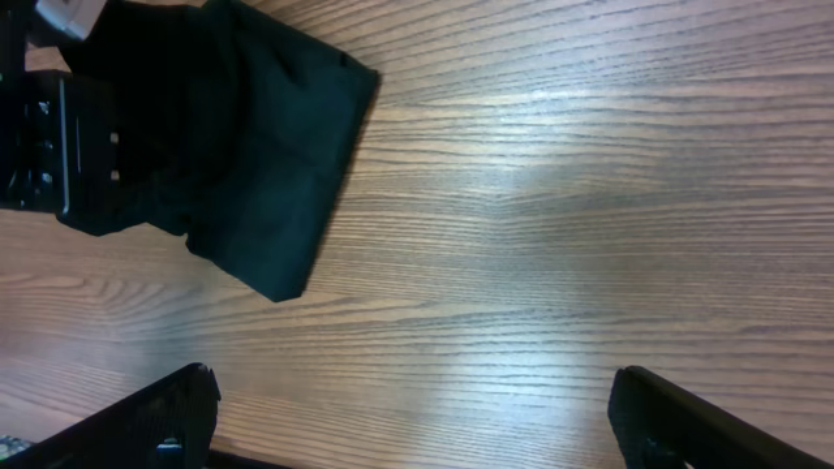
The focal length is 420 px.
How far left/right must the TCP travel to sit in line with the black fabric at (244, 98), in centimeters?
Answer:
For the black fabric at (244, 98): 14.7cm to the left.
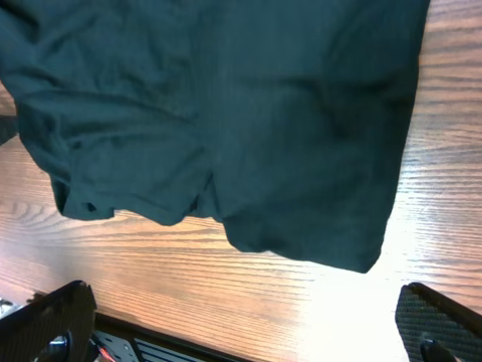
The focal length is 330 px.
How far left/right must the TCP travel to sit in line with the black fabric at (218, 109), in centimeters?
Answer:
For the black fabric at (218, 109): 2.0cm to the left.
